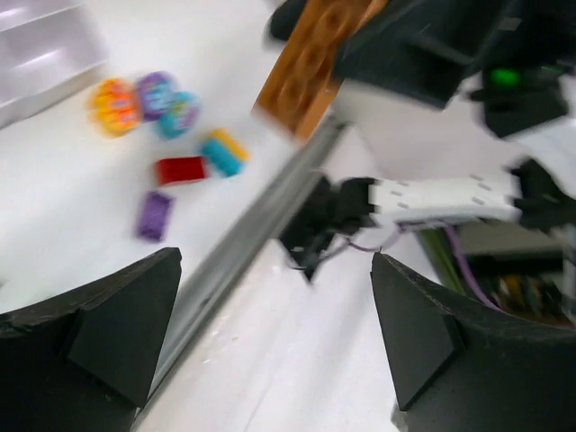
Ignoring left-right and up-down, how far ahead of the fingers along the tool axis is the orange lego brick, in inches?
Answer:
Approximately 2.3 inches
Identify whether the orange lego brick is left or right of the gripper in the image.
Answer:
Right
